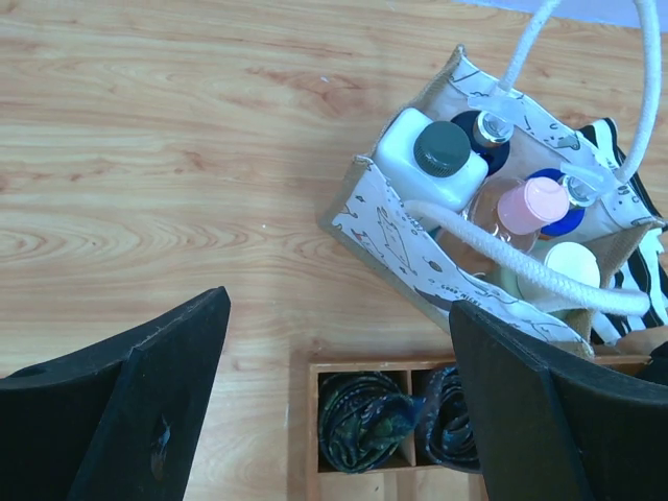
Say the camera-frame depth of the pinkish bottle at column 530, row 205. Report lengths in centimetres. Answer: roughly 23.9 centimetres
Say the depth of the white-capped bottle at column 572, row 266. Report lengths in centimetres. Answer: roughly 28.5 centimetres
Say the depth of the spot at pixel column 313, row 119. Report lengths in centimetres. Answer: roughly 44.6 centimetres
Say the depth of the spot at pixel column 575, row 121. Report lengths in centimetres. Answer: roughly 50.6 centimetres
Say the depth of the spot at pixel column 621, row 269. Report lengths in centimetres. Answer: roughly 45.6 centimetres
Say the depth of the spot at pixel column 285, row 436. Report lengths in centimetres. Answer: roughly 37.4 centimetres
